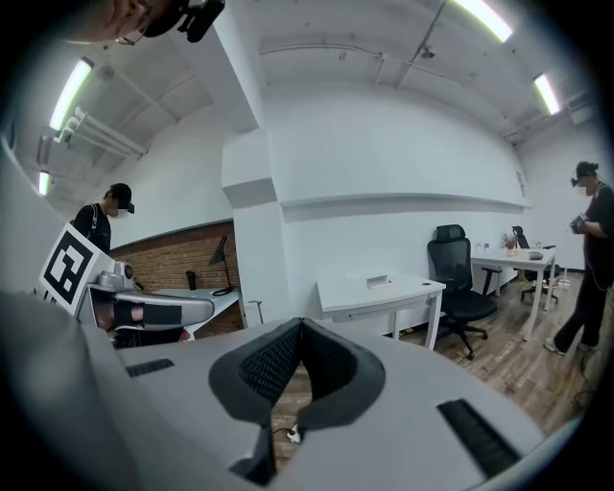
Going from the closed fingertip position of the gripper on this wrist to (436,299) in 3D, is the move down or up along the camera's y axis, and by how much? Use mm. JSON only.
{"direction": "down", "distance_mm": 285}

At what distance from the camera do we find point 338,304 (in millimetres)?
706

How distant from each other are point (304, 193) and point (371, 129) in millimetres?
969

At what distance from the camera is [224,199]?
3.849 ft

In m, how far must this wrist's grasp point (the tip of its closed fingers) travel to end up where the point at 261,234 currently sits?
1.06

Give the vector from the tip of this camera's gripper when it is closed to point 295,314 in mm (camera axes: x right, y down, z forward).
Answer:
(-90, 590, 1173)

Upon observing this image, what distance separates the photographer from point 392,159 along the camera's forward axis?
1.12 meters

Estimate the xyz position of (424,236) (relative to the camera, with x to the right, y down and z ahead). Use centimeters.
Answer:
(120.7, -9.3, 124.0)

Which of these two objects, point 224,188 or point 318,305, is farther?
point 318,305

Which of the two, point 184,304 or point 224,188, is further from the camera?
point 224,188

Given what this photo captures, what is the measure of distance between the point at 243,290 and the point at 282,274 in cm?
36.1

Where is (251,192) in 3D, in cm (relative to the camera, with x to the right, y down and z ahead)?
(-41.7, -40.7, 103.4)

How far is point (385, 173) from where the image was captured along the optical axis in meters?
1.12

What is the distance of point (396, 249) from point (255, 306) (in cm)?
135.5

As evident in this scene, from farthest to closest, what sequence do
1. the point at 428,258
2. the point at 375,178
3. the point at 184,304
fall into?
the point at 428,258 → the point at 375,178 → the point at 184,304

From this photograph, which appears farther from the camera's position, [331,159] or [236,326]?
[236,326]

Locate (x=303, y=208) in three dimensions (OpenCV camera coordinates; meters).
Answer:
(-0.024, -0.335, 1.290)

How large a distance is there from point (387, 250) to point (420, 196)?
680 mm

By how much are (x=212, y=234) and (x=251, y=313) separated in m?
0.85

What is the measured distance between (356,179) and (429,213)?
909 millimetres

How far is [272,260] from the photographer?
3.598 ft

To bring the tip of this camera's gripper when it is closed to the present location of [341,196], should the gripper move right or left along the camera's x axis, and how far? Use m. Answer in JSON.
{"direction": "right", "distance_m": 0.295}

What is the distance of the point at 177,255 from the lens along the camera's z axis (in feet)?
4.31

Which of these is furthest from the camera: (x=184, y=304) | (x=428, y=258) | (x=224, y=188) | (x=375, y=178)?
(x=428, y=258)

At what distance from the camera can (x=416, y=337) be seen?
1121mm

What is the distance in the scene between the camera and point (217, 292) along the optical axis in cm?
113.4

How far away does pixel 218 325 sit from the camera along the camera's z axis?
1.29 m
